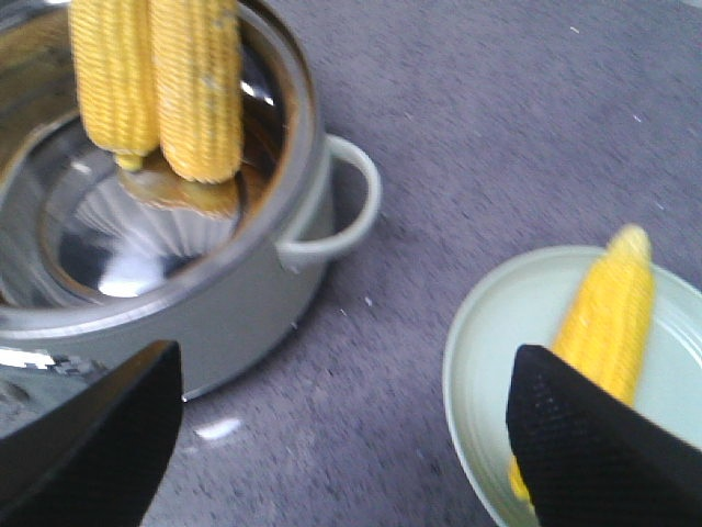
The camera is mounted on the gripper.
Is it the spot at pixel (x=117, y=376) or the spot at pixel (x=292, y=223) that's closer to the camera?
Closer: the spot at pixel (x=117, y=376)
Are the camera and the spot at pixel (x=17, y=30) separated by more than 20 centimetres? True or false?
True
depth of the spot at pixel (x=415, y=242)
It's about 40.4 centimetres away.
